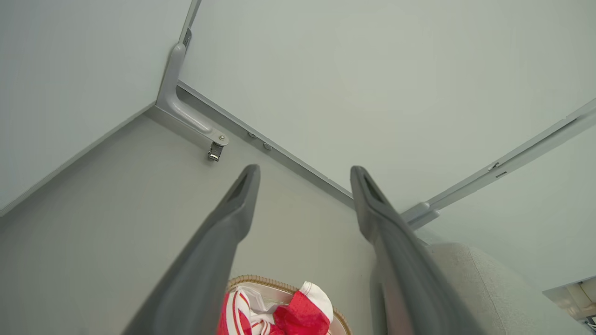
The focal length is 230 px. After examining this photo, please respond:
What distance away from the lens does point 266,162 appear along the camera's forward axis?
0.81m

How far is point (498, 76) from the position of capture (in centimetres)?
55.0

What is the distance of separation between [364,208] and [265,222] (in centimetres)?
60.6

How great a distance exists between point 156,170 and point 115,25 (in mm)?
349

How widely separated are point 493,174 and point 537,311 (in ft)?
1.32

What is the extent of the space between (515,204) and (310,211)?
751 mm

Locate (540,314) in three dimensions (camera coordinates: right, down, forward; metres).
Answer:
(0.594, 0.380, 0.506)

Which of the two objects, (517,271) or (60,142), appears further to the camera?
(517,271)

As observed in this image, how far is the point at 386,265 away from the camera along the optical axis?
7.1 centimetres

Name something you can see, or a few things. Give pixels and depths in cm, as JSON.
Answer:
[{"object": "clothing", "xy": [298, 316], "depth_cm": 39.6}]

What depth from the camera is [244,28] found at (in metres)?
0.57

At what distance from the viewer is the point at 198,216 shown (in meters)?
0.55

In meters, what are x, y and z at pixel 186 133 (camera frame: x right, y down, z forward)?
(-0.334, -0.080, 0.681)

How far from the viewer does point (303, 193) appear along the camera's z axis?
82.8 cm

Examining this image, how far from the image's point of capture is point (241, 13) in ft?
1.80

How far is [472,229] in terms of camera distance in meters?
0.91

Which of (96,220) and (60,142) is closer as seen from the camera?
(60,142)

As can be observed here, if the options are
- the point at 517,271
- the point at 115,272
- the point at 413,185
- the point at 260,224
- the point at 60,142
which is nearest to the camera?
the point at 60,142
